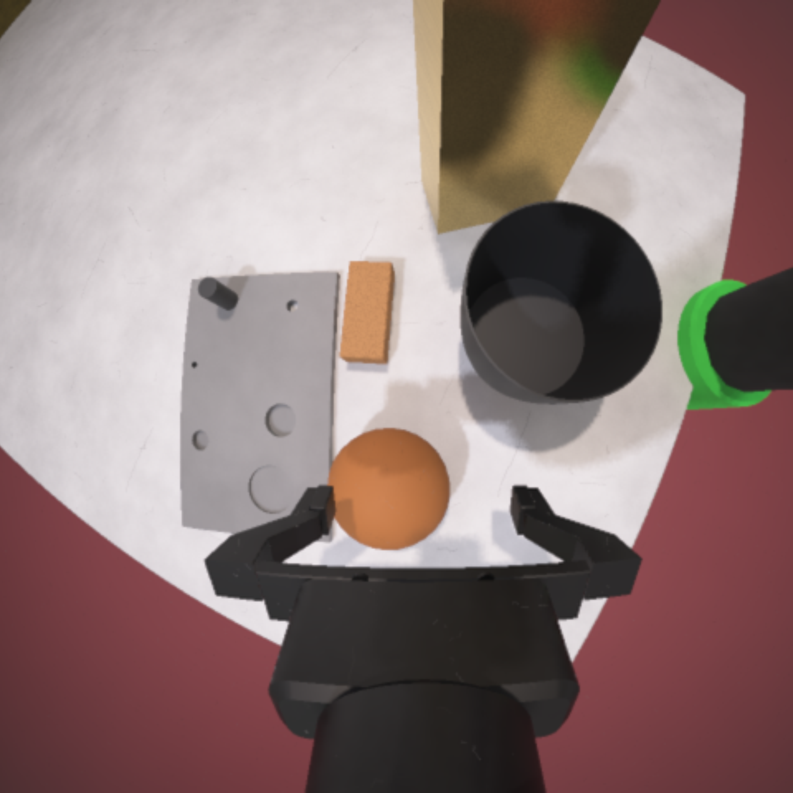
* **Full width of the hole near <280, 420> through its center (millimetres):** 21
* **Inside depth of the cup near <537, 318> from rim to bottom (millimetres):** 90
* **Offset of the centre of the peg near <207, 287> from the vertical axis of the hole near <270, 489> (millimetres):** 126
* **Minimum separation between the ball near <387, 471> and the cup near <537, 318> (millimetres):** 44
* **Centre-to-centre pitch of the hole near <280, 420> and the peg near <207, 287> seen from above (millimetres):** 88
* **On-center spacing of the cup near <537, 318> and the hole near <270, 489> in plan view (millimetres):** 185
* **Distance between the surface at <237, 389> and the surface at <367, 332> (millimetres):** 94
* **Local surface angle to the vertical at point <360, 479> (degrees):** 65
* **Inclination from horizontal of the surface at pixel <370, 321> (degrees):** 0
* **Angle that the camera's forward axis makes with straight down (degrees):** 6
